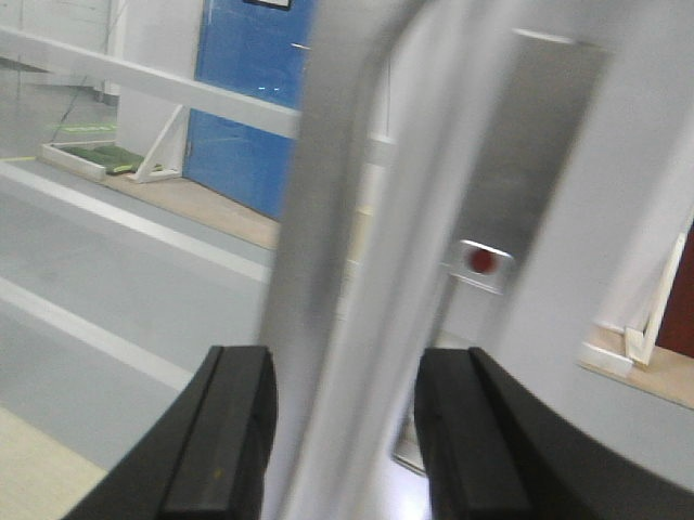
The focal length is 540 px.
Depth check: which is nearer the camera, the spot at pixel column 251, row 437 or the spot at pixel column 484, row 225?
The spot at pixel column 251, row 437.
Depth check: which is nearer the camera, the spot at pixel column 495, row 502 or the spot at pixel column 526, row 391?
The spot at pixel column 495, row 502.
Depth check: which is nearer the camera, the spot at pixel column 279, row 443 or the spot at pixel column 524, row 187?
The spot at pixel column 524, row 187.
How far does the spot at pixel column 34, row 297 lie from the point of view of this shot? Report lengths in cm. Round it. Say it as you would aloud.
Twenty-six centimetres.
